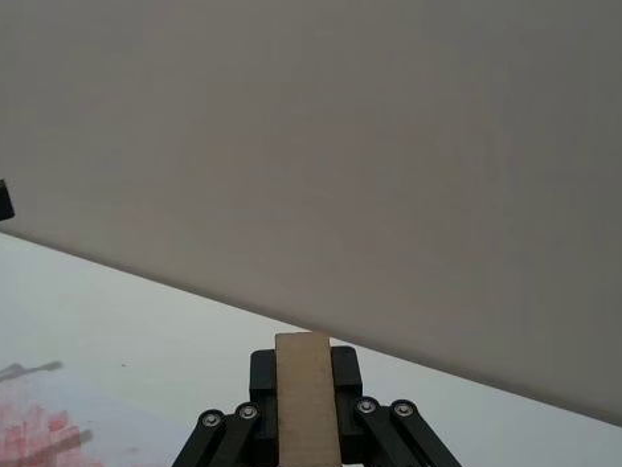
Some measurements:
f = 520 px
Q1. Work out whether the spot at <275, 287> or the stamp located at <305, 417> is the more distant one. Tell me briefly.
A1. The spot at <275, 287>, I'd say.

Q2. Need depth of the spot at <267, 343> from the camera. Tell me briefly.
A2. Roughly 17 inches from the viewpoint.

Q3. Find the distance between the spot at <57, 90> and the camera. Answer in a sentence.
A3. Its depth is about 19 inches.

